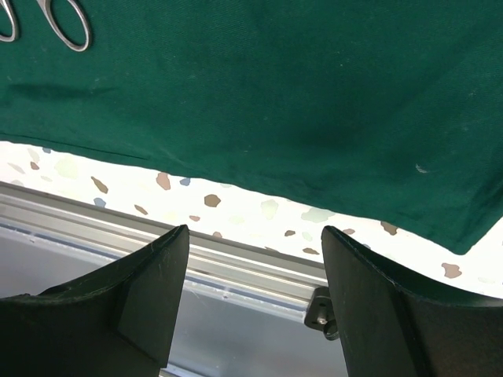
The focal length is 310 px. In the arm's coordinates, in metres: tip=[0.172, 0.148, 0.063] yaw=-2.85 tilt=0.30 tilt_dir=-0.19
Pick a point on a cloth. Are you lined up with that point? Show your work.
Cloth: at (358, 107)
Where the gripper would land: (279, 165)
Error right in the image ≈ 0.038 m
Error up in the image ≈ 0.043 m
Image right, in the arm's axes = (cos(yaw), sin(yaw)) = (cos(-2.85), sin(-2.85)) = (-0.958, -0.287)
Image up, in the arm's axes = (-sin(yaw), cos(yaw)) = (0.287, -0.958)
Move = error right * image right + error up * image up = 0.038 * (-0.958, -0.287) + 0.043 * (0.287, -0.958) = (-0.024, -0.052) m
Goal = tip + move = (0.172, 0.148) + (-0.024, -0.052) = (0.148, 0.096) m
Distance to move = sqrt((-0.024)^2 + (-0.052)^2) = 0.057 m
Lined up (within 0.02 m)? 0.057 >= 0.02, so no
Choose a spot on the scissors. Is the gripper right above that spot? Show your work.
Scissors: at (81, 47)
Where the gripper would land: (279, 165)
Error right in the image ≈ -0.112 m
Error up in the image ≈ 0.061 m
Image right, in the arm's axes = (cos(yaw), sin(yaw)) = (cos(-2.85), sin(-2.85)) = (-0.958, -0.287)
Image up, in the arm's axes = (-sin(yaw), cos(yaw)) = (0.287, -0.958)
Move = error right * image right + error up * image up = -0.112 * (-0.958, -0.287) + 0.061 * (0.287, -0.958) = (0.125, -0.026) m
Goal = tip + move = (0.172, 0.148) + (0.125, -0.026) = (0.297, 0.122) m
Distance to move = sqrt(0.125^2 + (-0.026)^2) = 0.128 m
Lined up (within 0.02 m)? 0.128 >= 0.02, so no
